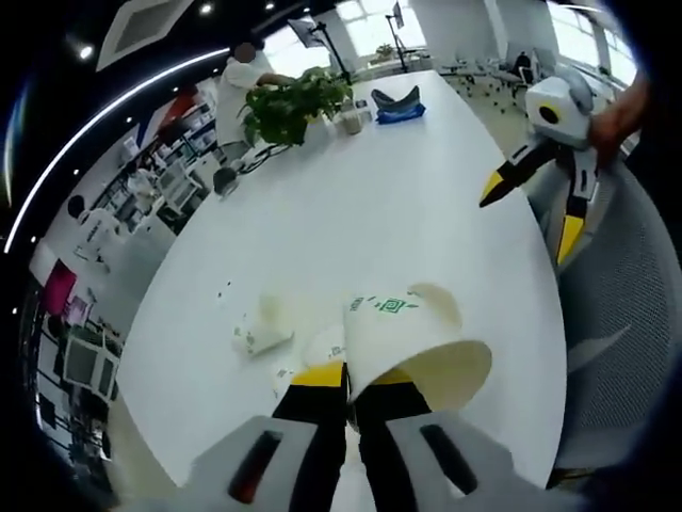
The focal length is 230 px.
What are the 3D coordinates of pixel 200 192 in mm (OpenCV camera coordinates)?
(-1967, -868, 2511)

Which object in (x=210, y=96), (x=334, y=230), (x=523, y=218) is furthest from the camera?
(x=210, y=96)

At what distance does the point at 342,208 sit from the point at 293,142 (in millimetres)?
396

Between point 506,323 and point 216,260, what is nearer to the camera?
point 506,323

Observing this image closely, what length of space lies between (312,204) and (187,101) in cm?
618.6

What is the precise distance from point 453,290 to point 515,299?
89mm

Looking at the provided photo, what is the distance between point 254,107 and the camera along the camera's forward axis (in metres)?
0.56

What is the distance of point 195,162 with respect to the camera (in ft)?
7.91

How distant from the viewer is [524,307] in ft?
0.71

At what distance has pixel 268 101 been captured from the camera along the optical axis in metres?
0.55

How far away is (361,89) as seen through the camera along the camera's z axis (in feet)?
4.30

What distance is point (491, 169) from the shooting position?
37.8 centimetres

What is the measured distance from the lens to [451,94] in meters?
0.74

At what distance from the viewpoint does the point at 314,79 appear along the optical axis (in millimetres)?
573

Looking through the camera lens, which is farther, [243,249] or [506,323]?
[243,249]

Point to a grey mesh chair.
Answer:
(629, 320)

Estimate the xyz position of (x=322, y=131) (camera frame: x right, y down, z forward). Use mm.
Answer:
(-86, -449, 723)

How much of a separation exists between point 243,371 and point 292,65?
5.60m
